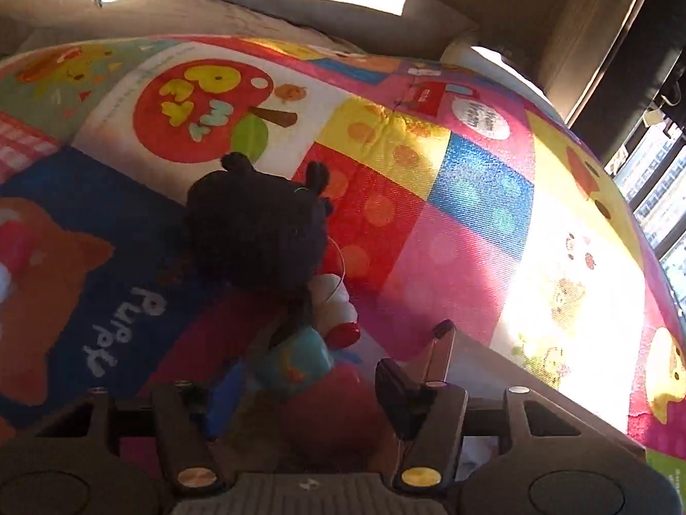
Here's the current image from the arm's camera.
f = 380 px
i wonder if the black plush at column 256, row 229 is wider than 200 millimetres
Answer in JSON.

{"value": false}

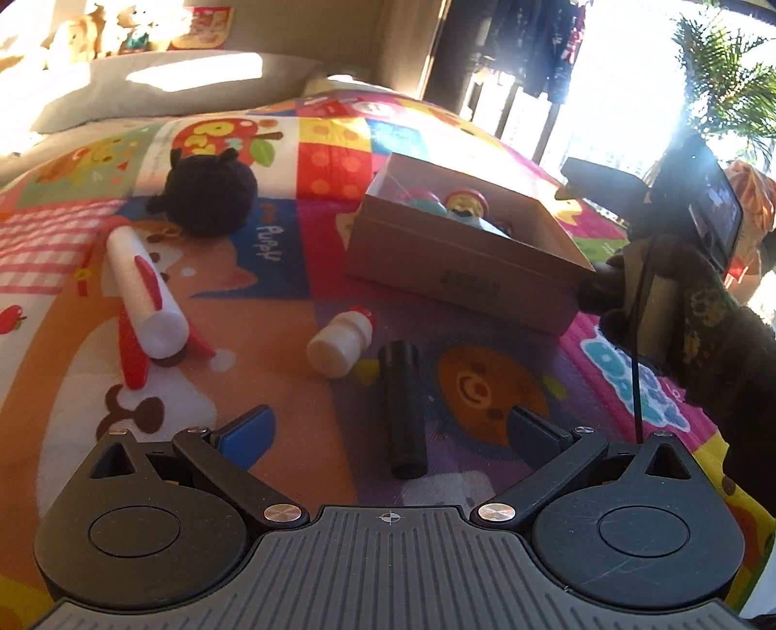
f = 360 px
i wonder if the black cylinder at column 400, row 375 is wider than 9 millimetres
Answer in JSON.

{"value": true}

